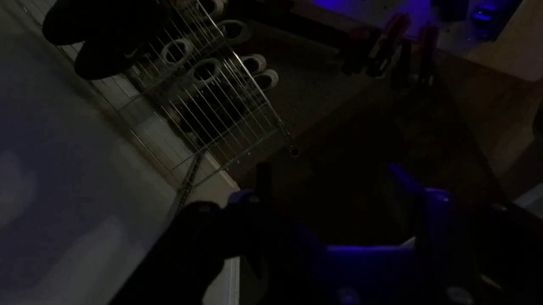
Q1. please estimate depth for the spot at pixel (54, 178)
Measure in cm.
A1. ~66.0 cm

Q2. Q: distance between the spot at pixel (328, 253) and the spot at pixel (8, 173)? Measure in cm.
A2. ~69.3 cm

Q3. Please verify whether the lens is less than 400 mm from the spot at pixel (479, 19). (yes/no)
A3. no

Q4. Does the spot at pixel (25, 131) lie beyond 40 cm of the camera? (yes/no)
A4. yes

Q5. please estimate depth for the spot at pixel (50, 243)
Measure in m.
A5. ~0.565 m

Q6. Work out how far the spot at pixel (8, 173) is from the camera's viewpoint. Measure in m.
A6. ~0.568 m

